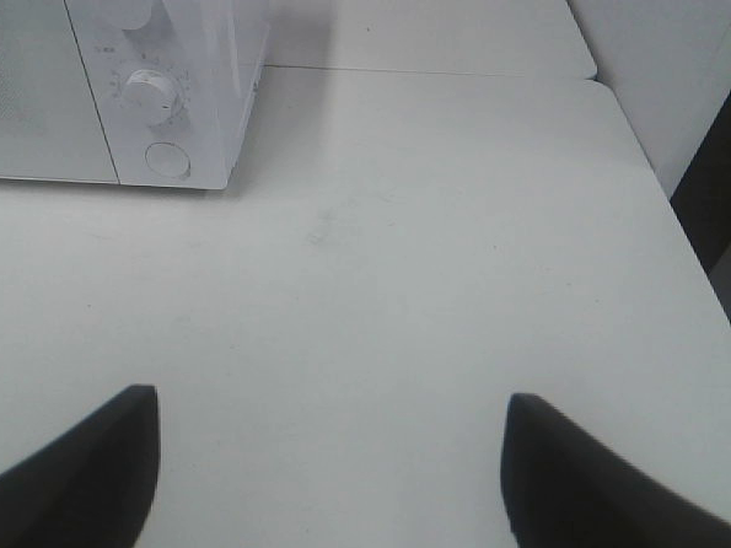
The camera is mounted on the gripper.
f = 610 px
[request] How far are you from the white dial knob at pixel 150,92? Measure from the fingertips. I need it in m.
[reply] roughly 0.387 metres
